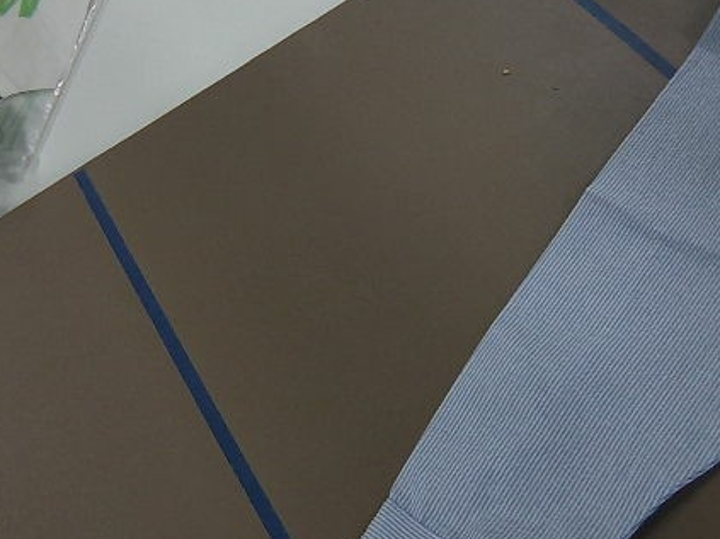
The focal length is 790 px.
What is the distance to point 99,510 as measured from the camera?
0.508 meters

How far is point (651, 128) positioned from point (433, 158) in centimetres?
15.3

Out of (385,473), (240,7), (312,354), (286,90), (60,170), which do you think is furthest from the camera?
(240,7)

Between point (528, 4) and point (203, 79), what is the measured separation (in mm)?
332

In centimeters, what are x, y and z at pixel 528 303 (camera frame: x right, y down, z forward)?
(10.9, 2.2, 51.2)

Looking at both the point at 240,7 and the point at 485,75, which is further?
the point at 240,7

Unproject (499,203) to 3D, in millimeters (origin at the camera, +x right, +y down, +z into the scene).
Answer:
(97, -46, 546)

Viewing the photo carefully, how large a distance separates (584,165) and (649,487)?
0.218 meters

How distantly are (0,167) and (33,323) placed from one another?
0.268 meters

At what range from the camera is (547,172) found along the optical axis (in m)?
0.550

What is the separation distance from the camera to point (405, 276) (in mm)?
537

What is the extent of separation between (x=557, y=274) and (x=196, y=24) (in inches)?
19.36

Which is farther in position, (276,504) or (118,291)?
(118,291)

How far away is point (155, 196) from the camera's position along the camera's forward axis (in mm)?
603

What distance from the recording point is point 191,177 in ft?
1.984

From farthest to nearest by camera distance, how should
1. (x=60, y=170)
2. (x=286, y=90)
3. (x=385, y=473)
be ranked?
(x=60, y=170) > (x=286, y=90) > (x=385, y=473)

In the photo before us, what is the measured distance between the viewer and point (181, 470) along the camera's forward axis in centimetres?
50.9

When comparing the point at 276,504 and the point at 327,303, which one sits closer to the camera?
the point at 276,504

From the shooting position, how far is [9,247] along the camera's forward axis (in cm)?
60.8

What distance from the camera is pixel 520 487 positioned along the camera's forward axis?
462mm

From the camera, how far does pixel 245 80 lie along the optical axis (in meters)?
0.635

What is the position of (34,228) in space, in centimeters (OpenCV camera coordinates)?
(-25.0, -3.2, 61.2)

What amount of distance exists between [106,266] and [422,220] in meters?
0.235
